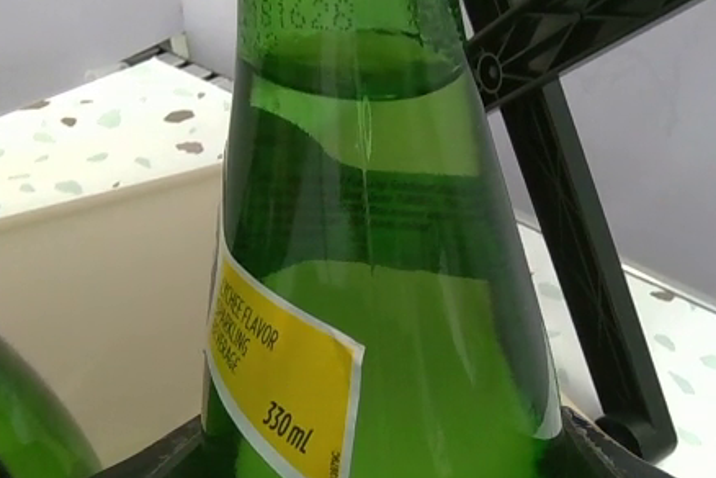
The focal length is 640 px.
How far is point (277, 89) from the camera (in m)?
0.083
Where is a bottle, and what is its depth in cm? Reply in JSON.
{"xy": [381, 419], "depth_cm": 8.7}
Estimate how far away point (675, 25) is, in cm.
31.7
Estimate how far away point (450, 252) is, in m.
0.087
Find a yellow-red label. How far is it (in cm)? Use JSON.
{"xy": [283, 367], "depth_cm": 8.6}
